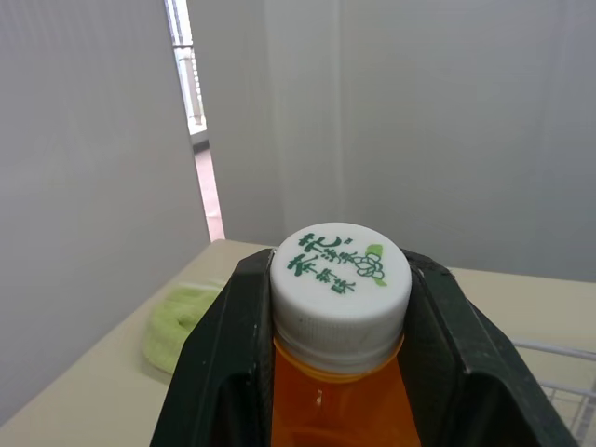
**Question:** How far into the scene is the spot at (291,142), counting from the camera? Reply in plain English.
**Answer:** I'd estimate 849 millimeters.

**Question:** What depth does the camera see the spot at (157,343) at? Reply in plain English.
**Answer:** It's about 489 millimeters away.

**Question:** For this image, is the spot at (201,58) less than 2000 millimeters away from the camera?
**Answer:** Yes.

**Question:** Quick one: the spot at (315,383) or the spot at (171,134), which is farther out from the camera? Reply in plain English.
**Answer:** I think the spot at (171,134).

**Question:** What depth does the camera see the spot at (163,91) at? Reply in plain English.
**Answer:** It's roughly 725 millimeters from the lens.

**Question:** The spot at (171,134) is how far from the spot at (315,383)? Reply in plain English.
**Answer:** 760 millimeters or so.

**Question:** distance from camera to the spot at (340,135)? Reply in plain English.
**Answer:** 826 millimeters from the camera.

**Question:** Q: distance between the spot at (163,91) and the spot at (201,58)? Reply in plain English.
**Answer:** About 159 millimeters, straight-line.

